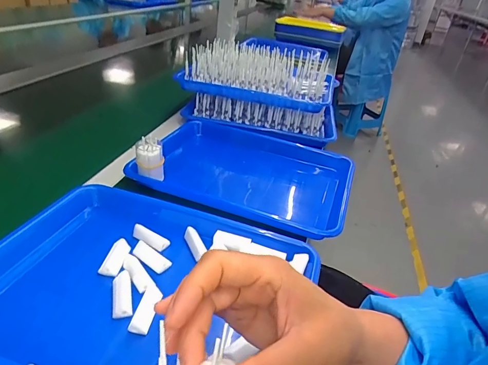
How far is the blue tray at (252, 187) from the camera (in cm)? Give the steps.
Edges: (126, 163), (345, 222)
Real size ~ 38.8 cm
Apparent size = sqrt((345 - 126)**2 + (222 - 163)**2) = 227 px
Focal length ~ 350 px
Depth = focal length * real size / apparent size = 350 * 38.8 / 227 = 59.8 cm
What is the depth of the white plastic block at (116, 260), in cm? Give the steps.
Edges: (125, 239), (103, 275)
Real size ~ 4.8 cm
Apparent size = sqrt((125 - 103)**2 + (275 - 239)**2) = 42 px
Depth = focal length * real size / apparent size = 350 * 4.8 / 42 = 40.0 cm
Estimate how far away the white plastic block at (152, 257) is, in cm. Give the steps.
Edges: (135, 245), (167, 269)
Real size ~ 4.6 cm
Apparent size = sqrt((167 - 135)**2 + (269 - 245)**2) = 40 px
Depth = focal length * real size / apparent size = 350 * 4.6 / 40 = 40.2 cm
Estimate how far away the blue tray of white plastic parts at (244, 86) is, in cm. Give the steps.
Edges: (177, 73), (330, 100)
Real size ~ 34.8 cm
Apparent size = sqrt((330 - 177)**2 + (100 - 73)**2) = 155 px
Depth = focal length * real size / apparent size = 350 * 34.8 / 155 = 78.6 cm
